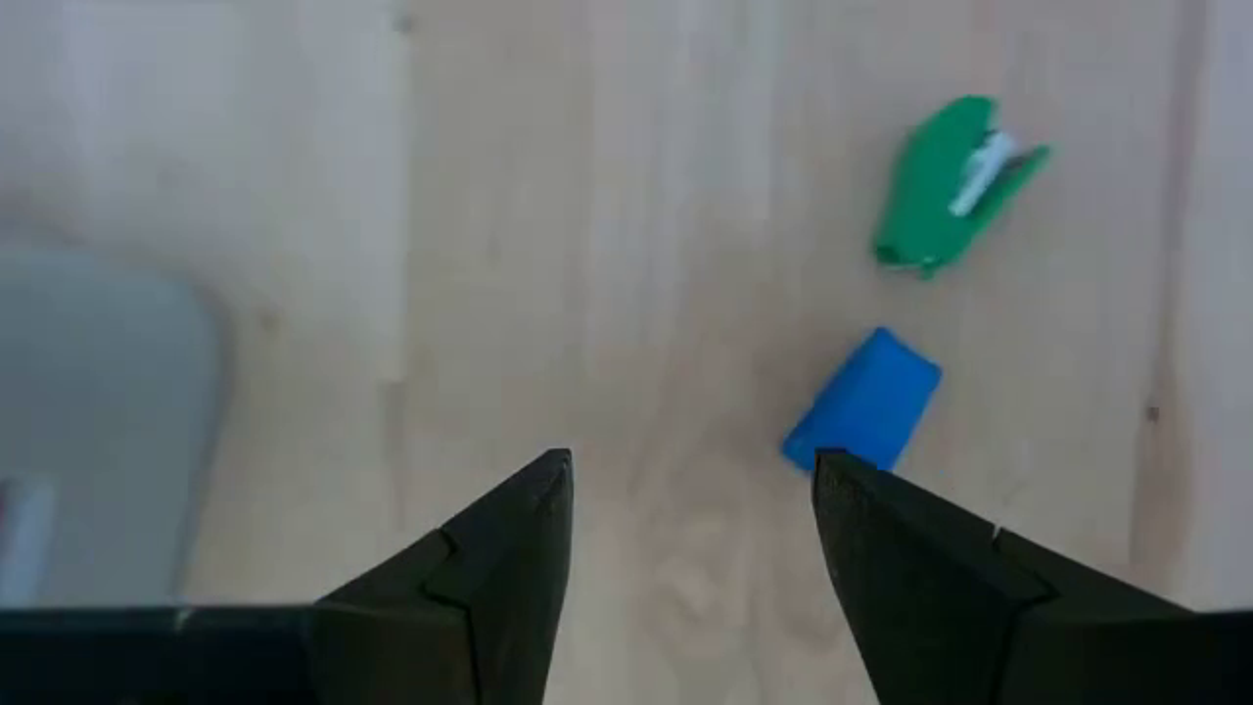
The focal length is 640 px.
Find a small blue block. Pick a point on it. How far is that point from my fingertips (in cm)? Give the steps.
Where the fingertips would meet: pixel (690, 470), depth ≈ 11.0 cm
Small blue block: pixel (864, 418), depth ≈ 13.9 cm
Ahead = object depth − fingertip depth = 13.9 − 11.0 = 2.9 cm
Right of the fingertips ≈ 4.1 cm
Down from the fingertips ≈ -0.6 cm
Total distance = √(ahead² + right² + down²) = √(2.9² + 4.1² + (-0.6)²) = 5.1 cm
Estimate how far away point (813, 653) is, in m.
0.164
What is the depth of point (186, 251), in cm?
16.8
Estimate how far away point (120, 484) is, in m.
0.172
